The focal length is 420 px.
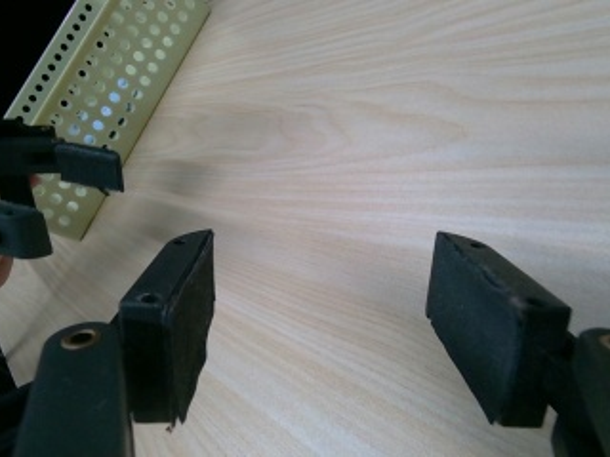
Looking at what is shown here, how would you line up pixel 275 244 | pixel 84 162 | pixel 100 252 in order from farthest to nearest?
pixel 100 252
pixel 84 162
pixel 275 244

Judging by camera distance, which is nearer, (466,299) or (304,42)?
(466,299)

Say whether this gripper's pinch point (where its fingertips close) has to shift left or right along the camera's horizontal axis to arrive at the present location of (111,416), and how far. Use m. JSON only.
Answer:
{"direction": "left", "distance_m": 0.026}

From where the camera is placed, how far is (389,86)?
20.2 centimetres

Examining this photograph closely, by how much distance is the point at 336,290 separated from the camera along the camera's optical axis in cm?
17.0

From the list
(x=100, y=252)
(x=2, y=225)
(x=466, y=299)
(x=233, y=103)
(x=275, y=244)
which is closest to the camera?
(x=466, y=299)

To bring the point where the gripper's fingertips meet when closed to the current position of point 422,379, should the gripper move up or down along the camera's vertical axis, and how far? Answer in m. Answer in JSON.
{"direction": "down", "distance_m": 0.042}

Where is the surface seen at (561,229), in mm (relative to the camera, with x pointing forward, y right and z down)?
(128, 76, 0)

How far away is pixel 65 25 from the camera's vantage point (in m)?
0.491

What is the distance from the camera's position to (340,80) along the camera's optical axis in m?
0.228

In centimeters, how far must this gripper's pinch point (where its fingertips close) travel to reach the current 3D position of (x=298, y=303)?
7.2

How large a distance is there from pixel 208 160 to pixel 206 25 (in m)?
0.198

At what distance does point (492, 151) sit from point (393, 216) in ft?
0.139

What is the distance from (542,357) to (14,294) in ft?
1.718

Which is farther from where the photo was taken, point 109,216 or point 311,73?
point 109,216

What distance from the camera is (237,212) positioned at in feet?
0.778

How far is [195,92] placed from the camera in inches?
13.81

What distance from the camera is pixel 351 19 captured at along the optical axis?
0.246 metres

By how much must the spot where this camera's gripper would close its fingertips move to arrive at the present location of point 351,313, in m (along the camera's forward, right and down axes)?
(0.048, 0.015, 0.026)

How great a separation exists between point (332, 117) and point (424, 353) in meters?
0.131

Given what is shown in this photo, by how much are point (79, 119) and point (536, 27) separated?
1.115 ft

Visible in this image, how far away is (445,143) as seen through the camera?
16.7cm

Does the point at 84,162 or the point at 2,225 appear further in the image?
the point at 84,162

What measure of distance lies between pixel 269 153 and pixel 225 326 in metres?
0.102

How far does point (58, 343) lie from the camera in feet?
0.200

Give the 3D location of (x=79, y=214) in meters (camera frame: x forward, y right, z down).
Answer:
(0.366, -0.206, -0.013)

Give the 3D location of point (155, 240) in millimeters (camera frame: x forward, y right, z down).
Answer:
(284, -105, 9)
